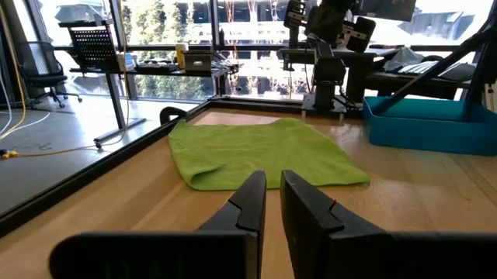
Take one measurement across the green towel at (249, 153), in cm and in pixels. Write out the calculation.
Physical size ≈ 34.0 cm
Endpoints: (172, 156), (344, 151)
Apparent size = sqrt((344 - 172)^2 + (156 - 151)^2) = 172 px
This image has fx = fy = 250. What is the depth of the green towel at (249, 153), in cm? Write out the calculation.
Depth = focal length * physical size / apparent size = 250 * 34.0 / 172 = 49.4 cm
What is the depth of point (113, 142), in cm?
267.5
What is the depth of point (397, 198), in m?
0.38
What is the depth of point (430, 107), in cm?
65.5
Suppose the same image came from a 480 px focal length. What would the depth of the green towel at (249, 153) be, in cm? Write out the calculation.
Depth = focal length * physical size / apparent size = 480 * 34.0 / 172 = 94.9 cm
